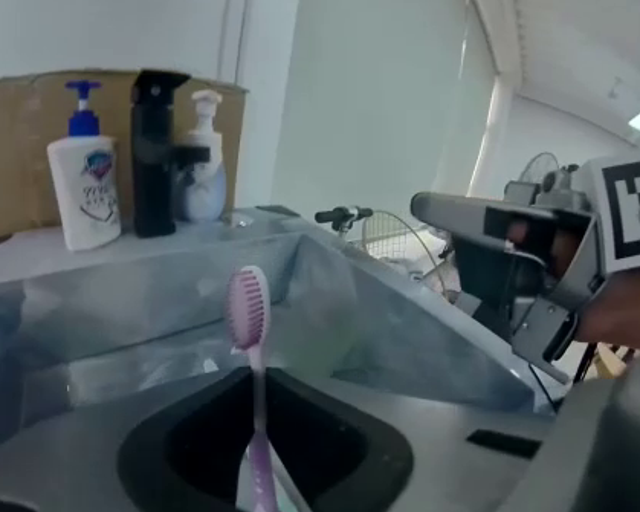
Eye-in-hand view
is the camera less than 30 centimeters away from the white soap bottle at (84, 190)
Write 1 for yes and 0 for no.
1
